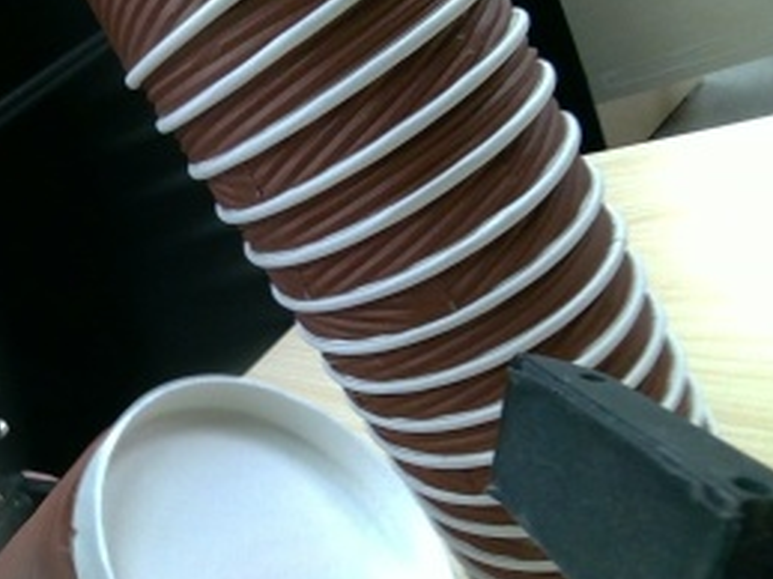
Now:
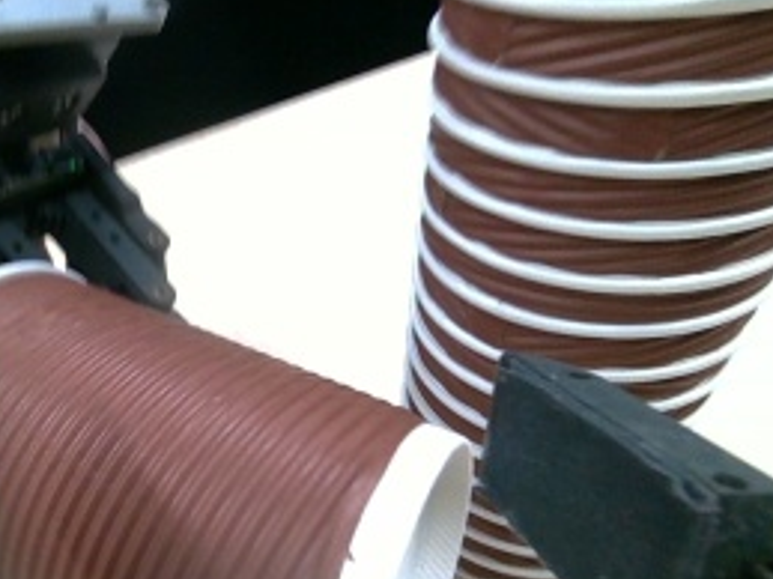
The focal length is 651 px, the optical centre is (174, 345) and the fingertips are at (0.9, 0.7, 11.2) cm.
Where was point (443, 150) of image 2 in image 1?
[331, 363]
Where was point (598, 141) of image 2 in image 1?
[406, 317]
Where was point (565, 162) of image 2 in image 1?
[399, 339]
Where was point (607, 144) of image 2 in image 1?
[414, 316]
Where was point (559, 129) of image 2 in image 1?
[376, 321]
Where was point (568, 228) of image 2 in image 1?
[442, 381]
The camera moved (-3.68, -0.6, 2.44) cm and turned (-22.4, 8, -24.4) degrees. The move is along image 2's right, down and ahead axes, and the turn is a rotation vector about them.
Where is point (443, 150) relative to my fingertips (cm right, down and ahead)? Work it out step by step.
Match in image 1: (331, 363)
Lens distortion: small
With the camera's turn undone = (331, 363) rotated by (22.4, -8, 24.4) degrees = (277, 156)
Disparity in x = 277 - 443 = -166 px
Pixels from centre = 277 - 174 = 103 px
Depth = (focal length * move right - pixels from centre * move ahead) / disparity = (651 * (-3.68) - 103 * 2.44) / (-166) = (-2395.68 - 251.32) / (-166) = -2647 / (-166) = 15.9 cm
Right of the camera = (x - centre x) * depth / focal length = (443 - 174) * 15.9 / 651 = 6.6 cm
Down from the camera = (y - centre y) * depth / focal length = (150 - 345) * 15.9 / 651 = -4.8 cm
Offset = (right, down, depth) - fingertips = (6.6, -4.8, 15.9) - (0.9, 0.7, 11.2) = (5.7, -5.5, 4.7) cm
Between the fingers? no
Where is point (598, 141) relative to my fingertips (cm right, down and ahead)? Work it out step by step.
Match in image 1: (406, 317)
Lens distortion: small
With the camera's turn undone = (406, 317) rotated by (22.4, -8, 24.4) degrees = (367, 145)
Disparity in x = 367 - 598 = -231 px
Pixels from centre = 367 - 174 = 193 px
Depth = (focal length * move right - pixels from centre * move ahead) / disparity = (651 * (-3.68) - 193 * 2.44) / (-231) = (-2395.68 - 470.92) / (-231) = -2866.6 / (-231) = 12.4 cm
Right of the camera = (x - centre x) * depth / focal length = (598 - 174) * 12.4 / 651 = 8.1 cm
Down from the camera = (y - centre y) * depth / focal length = (141 - 345) * 12.4 / 651 = -3.9 cm
Offset = (right, down, depth) - fingertips = (8.1, -3.9, 12.4) - (0.9, 0.7, 11.2) = (7.2, -4.6, 1.2) cm
Between the fingers? no
